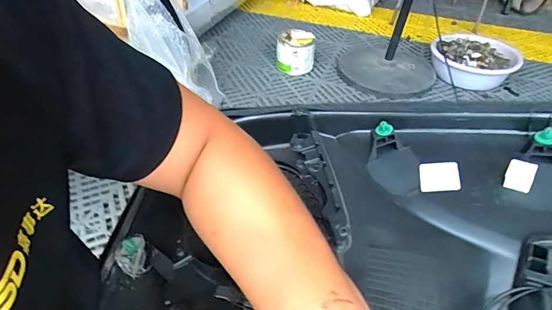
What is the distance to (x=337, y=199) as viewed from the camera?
39.7 centimetres

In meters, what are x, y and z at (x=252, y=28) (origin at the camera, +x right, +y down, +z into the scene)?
(-0.140, -0.743, 2.215)

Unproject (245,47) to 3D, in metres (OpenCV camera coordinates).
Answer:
(-0.160, -0.558, 1.963)

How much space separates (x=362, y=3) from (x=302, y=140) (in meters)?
2.151

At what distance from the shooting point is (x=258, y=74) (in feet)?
5.774

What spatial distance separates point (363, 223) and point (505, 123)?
0.193 metres

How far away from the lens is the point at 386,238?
354 millimetres

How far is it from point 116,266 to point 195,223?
0.117m

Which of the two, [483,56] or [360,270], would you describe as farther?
[483,56]

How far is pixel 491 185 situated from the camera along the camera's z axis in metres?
0.369

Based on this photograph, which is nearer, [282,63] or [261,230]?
[261,230]

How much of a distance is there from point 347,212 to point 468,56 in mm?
1622

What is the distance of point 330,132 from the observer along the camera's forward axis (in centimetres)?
49.4

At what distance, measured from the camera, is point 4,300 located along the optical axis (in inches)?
7.94

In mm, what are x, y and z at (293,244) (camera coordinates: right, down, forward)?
(13, 65, 272)

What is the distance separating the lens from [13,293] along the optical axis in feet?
0.679

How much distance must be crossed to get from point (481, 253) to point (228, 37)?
6.266 ft

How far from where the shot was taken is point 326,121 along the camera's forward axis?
1.618ft

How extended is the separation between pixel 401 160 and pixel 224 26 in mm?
1929

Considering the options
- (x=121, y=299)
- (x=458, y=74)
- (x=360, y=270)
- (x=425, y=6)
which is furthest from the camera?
(x=425, y=6)

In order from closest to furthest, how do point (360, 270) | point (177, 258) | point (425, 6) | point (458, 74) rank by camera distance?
point (360, 270) < point (177, 258) < point (458, 74) < point (425, 6)

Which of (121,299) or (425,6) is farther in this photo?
(425,6)

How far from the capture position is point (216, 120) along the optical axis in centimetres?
34.9
